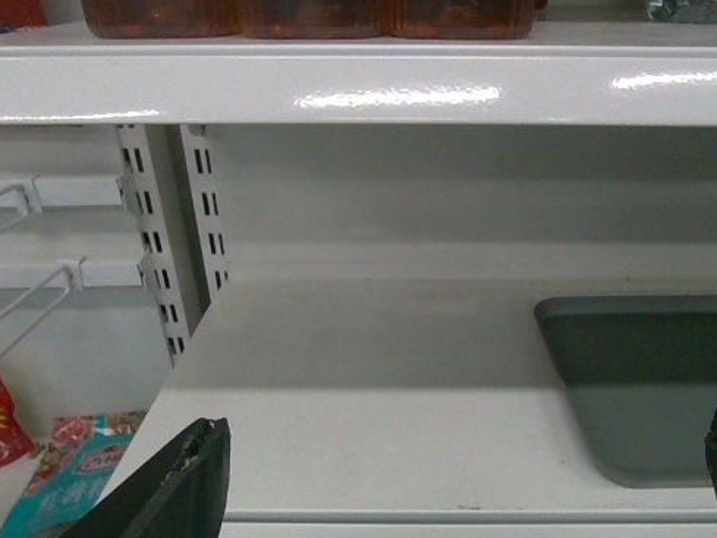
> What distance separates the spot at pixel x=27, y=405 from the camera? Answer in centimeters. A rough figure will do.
Roughly 79 cm.
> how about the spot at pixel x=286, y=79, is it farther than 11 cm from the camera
yep
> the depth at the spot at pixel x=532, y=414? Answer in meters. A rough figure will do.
Around 0.47 m.
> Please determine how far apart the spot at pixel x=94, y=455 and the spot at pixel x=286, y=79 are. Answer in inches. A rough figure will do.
Roughly 25 in in a straight line.
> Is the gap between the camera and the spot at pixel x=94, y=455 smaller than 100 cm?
yep
